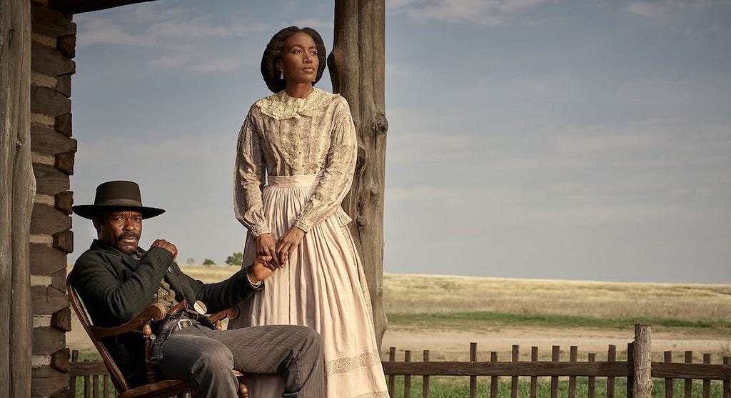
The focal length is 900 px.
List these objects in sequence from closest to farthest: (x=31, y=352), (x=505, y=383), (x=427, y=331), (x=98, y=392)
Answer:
(x=31, y=352) < (x=98, y=392) < (x=505, y=383) < (x=427, y=331)

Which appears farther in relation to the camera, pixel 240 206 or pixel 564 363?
pixel 564 363

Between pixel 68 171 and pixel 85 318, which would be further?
pixel 68 171

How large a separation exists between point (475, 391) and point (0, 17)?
14.7 ft

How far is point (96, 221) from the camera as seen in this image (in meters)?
4.50

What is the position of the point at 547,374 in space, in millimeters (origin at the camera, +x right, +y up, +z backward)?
(1410, -1352, -6988)

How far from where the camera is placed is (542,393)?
11.9 meters

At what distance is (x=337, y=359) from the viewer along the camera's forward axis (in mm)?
4594

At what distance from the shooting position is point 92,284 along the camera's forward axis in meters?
4.15

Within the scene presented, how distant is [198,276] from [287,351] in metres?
19.9

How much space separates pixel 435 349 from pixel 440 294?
1039 cm

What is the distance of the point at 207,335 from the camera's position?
14.3 ft

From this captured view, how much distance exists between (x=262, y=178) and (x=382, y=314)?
4.63ft

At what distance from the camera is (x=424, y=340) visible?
55.6 feet

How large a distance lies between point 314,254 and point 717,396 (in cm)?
819

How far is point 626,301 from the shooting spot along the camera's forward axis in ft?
81.6

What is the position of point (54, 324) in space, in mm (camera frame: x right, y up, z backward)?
(-1990, -804, -5789)

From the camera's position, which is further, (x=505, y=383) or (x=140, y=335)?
(x=505, y=383)

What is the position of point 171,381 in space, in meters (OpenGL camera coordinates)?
(-0.90, -0.85, -4.20)

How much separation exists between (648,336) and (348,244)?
10.9 ft

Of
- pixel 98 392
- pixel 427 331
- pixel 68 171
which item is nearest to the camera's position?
pixel 68 171

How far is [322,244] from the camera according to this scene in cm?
468

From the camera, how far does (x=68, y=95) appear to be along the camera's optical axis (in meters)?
5.98
